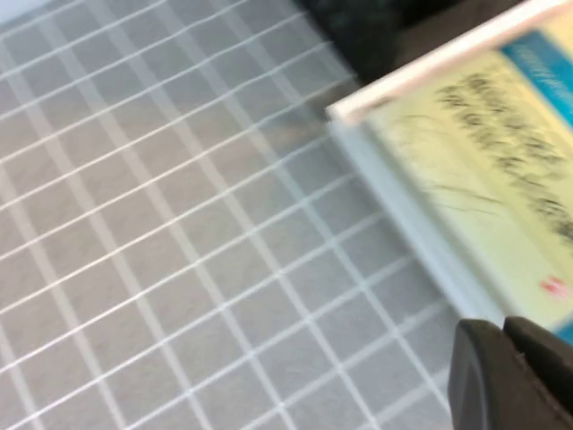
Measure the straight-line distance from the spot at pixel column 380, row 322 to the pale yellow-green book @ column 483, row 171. 0.131 m.
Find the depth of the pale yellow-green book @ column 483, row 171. 0.384 m.
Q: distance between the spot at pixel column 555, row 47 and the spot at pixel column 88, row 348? 0.421 m.
